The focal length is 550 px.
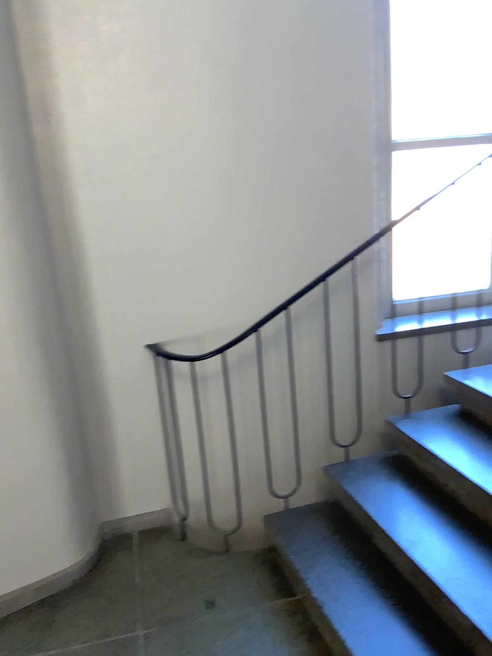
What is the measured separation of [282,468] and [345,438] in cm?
37

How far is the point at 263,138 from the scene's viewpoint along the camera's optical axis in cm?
239

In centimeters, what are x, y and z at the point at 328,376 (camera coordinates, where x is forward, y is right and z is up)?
(273, 42, -28)

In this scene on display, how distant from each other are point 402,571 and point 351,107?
192 centimetres

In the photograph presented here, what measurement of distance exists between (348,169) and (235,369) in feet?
3.51

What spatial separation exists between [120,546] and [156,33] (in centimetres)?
224

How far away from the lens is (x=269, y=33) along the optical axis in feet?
7.56

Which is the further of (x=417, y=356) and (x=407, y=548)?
(x=417, y=356)

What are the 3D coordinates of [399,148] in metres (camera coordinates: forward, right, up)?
(2.80, 0.79, 0.88)

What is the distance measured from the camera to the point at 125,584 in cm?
227

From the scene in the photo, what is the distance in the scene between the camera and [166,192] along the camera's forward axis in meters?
2.35

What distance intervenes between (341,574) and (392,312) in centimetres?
136

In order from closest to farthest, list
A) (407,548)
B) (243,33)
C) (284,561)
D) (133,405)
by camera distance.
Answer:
(407,548), (284,561), (243,33), (133,405)

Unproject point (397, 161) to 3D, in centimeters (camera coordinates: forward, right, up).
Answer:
(283, 79, 82)

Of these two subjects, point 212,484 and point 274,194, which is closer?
point 274,194

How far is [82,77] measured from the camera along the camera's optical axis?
2.17 m

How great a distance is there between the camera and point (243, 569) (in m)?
2.30

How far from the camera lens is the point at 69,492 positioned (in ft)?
7.57

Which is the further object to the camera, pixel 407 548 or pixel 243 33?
pixel 243 33

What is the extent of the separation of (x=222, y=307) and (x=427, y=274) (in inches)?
47.6

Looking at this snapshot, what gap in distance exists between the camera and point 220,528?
2.75 metres

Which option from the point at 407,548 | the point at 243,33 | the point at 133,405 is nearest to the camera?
the point at 407,548

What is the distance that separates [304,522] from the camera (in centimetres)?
237
